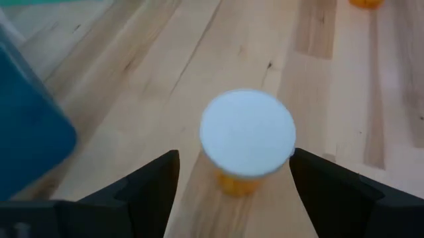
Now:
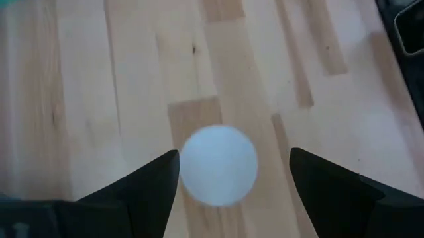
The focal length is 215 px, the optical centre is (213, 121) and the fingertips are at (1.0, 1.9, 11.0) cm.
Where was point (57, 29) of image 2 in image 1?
[173, 14]
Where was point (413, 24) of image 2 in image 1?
out of view
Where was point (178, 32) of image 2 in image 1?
[262, 48]
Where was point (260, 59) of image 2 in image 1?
[333, 98]
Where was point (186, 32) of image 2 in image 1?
[269, 51]
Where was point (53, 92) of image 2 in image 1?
[140, 50]
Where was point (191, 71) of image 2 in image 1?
[258, 80]
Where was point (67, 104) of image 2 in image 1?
[144, 61]
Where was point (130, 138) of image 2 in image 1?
[173, 106]
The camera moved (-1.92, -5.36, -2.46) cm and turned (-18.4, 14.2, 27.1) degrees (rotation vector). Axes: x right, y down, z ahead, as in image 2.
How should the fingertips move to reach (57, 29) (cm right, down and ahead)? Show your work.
In image 1: (173, 14)
Lens distortion: small
With the camera's turn undone = (173, 14) rotated by (18.4, -14.2, -27.1) degrees = (12, -52)
Disparity in y = -52 - 29 = -81 px
Pixels from centre = -52 - 121 = -173 px
Depth = (focal length * move down - pixels from centre * move ahead) / disparity = (215 * (-5.36) - (-173) * (-2.46)) / (-81) = (-1152.4 - 425.58) / (-81) = -1577.98 / (-81) = 19.5 cm
Right of the camera ~ -14.3 cm
Down from the camera ~ -8.5 cm
From the fingertips = (right, down, depth) - fingertips = (-14.3, -8.5, 19.5) - (1.0, 1.9, 11.0) = (-15.3, -10.4, 8.5) cm
Is that point where the fingertips would close? no
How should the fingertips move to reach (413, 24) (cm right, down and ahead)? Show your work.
In image 1: out of view, so can't triangulate
Estimated depth ~ 20.5 cm
Right of the camera = (x - centre x) * depth / focal length = (413 - 213) * 20.5 / 215 = 19.1 cm
Down from the camera = (y - centre y) * depth / focal length = (24 - 121) * 20.5 / 215 = -9.2 cm
From the fingertips = (right, down, depth) - fingertips = (19.1, -9.2, 20.5) - (1.0, 1.9, 11.0) = (18.1, -11.1, 9.5) cm
Is that point where the fingertips would close? no
